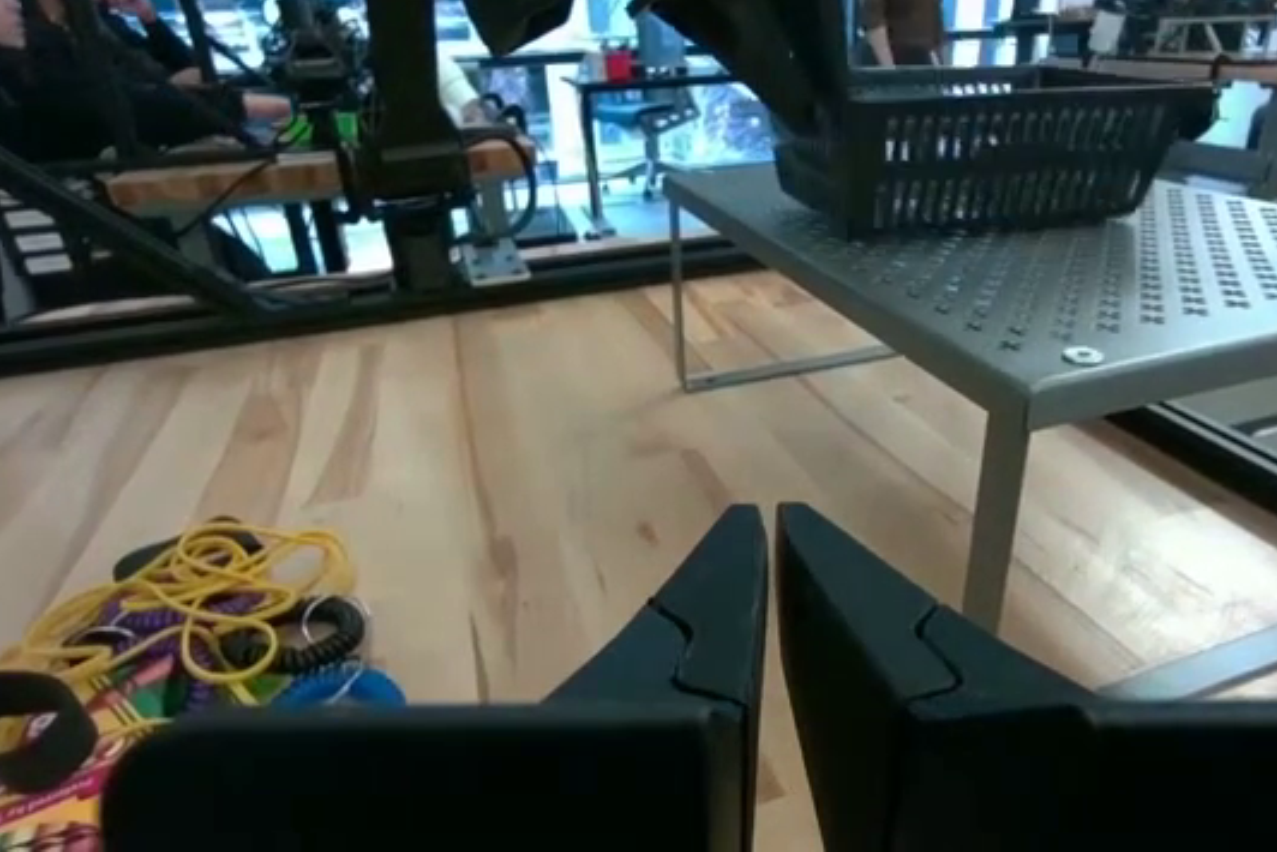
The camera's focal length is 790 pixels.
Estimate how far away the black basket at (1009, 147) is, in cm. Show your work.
True size ≈ 15.7 cm
Edges: (776, 154), (1172, 142)
Size in the image = √((1172 − 776)² + (154 − 142)²) = 396 px
Distance = focal length × true size / size in the image = 790 × 15.7 / 396 = 31.3 cm
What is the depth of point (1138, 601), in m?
0.32
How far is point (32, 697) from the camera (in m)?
0.24
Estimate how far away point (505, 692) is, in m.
0.29
